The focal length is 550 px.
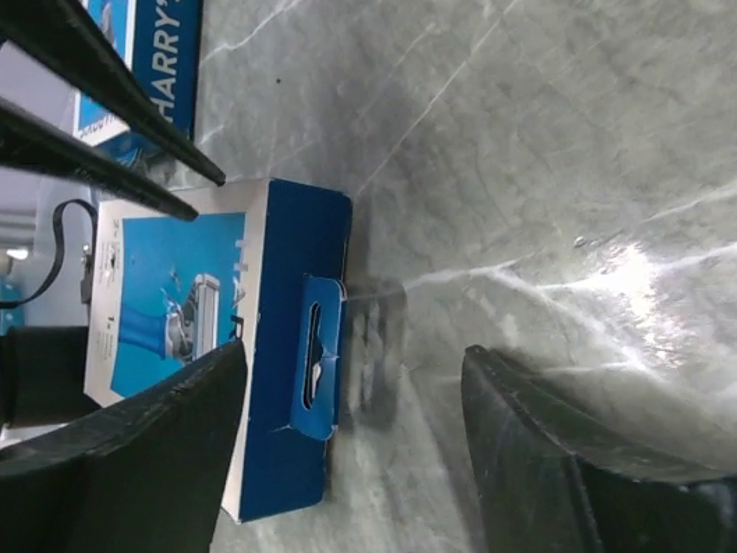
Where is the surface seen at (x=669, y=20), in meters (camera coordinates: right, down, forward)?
(0.066, -0.056, 0.119)

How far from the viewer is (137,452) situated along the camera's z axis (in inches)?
3.27

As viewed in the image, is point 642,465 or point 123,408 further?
point 123,408

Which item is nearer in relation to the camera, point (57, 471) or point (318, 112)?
point (57, 471)

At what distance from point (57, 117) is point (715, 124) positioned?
0.571 metres

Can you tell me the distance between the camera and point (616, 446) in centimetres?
7.8

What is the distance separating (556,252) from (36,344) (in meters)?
0.311

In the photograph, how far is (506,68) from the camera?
0.150 m

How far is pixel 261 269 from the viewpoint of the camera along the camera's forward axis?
0.177 meters

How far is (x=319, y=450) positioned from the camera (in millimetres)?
193

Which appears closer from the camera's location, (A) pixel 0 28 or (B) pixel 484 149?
(A) pixel 0 28

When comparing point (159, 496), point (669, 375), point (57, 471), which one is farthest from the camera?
point (669, 375)

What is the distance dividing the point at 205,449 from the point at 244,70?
0.206 m

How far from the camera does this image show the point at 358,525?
0.185 m

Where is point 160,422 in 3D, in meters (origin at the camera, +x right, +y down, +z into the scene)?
(-0.035, 0.025, 0.092)

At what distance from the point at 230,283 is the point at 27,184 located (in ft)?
1.807

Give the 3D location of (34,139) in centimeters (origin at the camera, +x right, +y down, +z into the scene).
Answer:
(-8.6, -3.5, 14.0)

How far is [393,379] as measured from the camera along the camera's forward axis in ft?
0.579

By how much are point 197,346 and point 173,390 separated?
113 mm

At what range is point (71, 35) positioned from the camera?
13.5 cm

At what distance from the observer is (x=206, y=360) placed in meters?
0.127

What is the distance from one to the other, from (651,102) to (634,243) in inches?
1.23

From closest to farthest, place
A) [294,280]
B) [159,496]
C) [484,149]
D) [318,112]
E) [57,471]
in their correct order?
[57,471], [159,496], [484,149], [294,280], [318,112]
